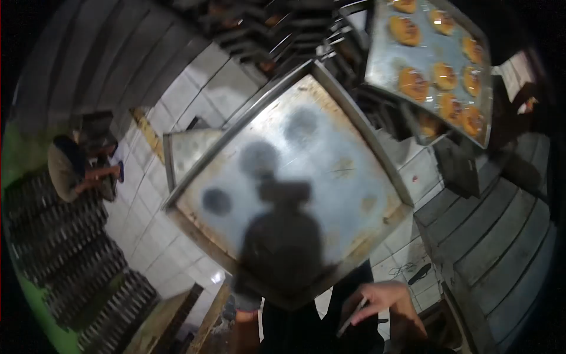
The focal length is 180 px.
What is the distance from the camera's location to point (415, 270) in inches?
46.29

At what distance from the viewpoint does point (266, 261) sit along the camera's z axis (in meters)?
0.415

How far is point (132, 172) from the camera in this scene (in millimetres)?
1260

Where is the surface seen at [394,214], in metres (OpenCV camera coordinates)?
(0.308, 0.097, 0.432)

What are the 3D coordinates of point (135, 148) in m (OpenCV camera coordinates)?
(-1.268, -0.268, 1.185)

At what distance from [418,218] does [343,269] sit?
2.908 ft

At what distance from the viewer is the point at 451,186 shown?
98.8 centimetres

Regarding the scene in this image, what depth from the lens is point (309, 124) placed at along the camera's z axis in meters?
0.384

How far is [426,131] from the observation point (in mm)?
381

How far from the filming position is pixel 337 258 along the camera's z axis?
45.8 centimetres

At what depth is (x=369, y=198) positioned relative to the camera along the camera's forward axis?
1.438ft

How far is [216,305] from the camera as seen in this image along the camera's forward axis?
0.788 metres

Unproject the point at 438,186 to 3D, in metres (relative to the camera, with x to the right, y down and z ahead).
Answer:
(1.066, 0.050, 0.920)

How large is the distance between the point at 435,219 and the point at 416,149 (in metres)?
0.448
